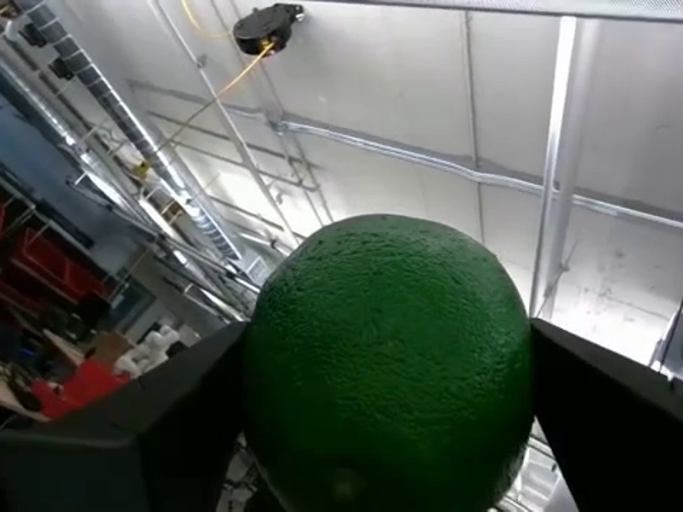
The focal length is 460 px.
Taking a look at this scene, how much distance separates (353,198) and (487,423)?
3434 mm

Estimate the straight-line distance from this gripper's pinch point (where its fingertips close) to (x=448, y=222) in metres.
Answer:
3.048

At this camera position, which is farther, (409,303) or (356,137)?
(356,137)

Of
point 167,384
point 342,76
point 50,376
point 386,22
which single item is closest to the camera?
point 167,384

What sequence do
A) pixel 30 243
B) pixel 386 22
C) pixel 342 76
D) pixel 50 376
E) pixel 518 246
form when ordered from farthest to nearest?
pixel 30 243 > pixel 50 376 > pixel 518 246 > pixel 342 76 > pixel 386 22

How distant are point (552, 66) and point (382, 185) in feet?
4.804

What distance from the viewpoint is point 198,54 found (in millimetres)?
3066

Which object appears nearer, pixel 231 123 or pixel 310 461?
pixel 310 461

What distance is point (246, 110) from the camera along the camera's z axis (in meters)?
3.322

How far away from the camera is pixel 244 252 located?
17.417 feet

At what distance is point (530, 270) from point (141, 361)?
2706mm

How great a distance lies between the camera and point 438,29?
197.7 centimetres

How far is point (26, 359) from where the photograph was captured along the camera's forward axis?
310.4cm

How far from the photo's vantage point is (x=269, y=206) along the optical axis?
170.88 inches

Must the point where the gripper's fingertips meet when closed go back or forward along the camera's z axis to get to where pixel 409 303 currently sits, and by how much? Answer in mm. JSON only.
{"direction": "back", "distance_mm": 25}

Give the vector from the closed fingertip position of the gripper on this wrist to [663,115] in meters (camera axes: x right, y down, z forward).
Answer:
(1.225, -0.556, 1.643)

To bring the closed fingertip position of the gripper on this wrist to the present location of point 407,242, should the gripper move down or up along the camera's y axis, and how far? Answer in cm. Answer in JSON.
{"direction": "up", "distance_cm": 2.2}

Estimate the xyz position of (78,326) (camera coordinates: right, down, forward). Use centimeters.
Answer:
(-238.5, 64.0, 411.7)

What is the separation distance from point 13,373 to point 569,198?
3.275 m

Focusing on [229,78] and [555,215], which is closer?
[555,215]

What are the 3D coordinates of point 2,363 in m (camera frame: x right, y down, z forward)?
(-2.097, 0.663, 2.783)

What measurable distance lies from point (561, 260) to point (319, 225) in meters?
2.097

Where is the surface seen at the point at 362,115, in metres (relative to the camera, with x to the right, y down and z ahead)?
(0.122, -0.828, 2.717)

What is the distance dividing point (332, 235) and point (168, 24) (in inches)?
130.41

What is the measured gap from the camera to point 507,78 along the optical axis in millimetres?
1994

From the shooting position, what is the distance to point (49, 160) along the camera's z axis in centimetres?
439.6

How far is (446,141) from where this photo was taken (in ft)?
8.212
